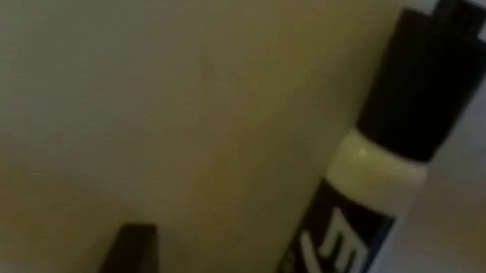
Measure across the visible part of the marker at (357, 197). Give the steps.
Actual span ≈ 1.5 cm
Endpoints: (324, 179), (397, 220)
Span in the image = √((397 − 324)² + (220 − 179)²) = 84 px
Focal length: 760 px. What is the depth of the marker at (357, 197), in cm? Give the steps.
Depth = focal length × actual span ÷ span in the image = 760 × 1.5 ÷ 84 = 13.6 cm
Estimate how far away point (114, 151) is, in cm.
14.6
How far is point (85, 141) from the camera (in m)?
0.15
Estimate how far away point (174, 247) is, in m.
0.15
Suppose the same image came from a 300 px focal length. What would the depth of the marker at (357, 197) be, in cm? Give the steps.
Depth = focal length × actual span ÷ span in the image = 300 × 1.5 ÷ 84 = 5.4 cm
